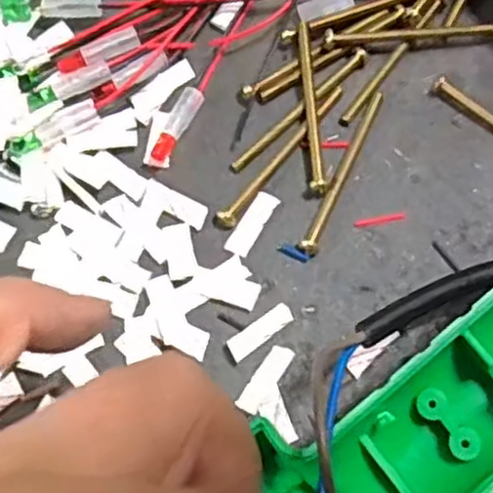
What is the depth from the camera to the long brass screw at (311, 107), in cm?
22.5
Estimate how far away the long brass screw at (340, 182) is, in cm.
21.8
